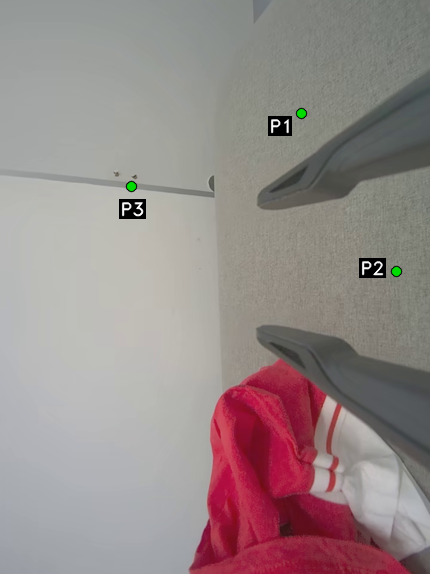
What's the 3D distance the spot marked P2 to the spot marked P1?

Roughly 18.1 centimeters

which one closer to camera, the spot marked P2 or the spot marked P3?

The spot marked P2

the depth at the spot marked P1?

Roughly 28.0 centimeters

